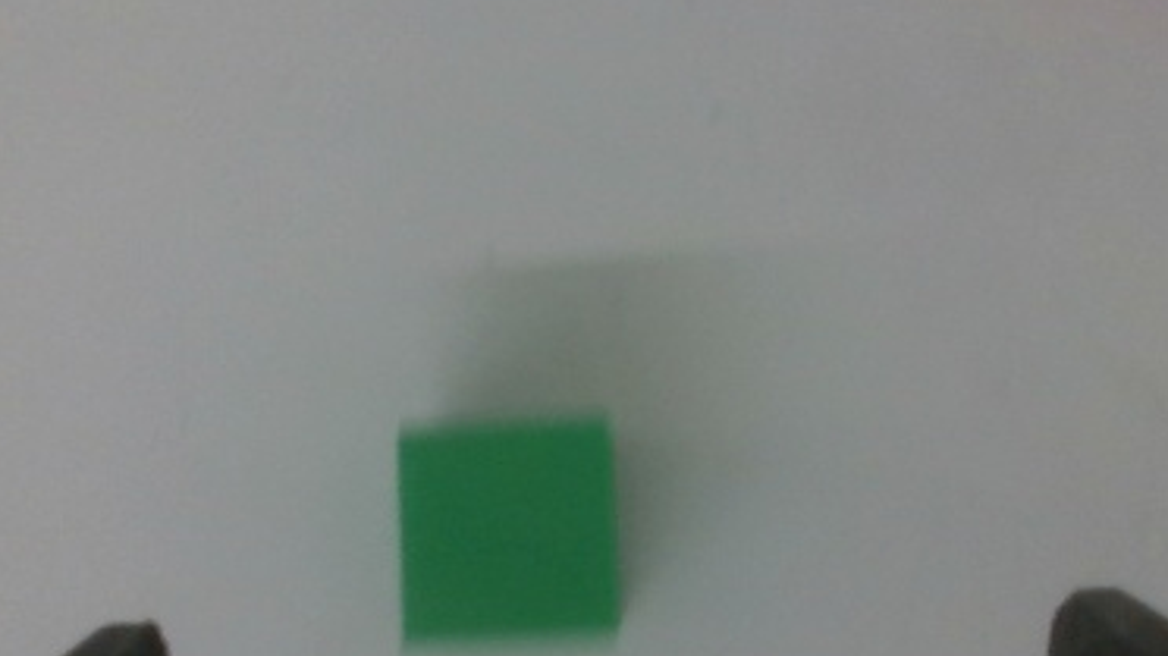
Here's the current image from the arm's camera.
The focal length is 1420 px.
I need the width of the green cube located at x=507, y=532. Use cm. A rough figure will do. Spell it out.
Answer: five centimetres
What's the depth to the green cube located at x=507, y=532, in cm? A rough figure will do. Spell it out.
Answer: thirty-two centimetres
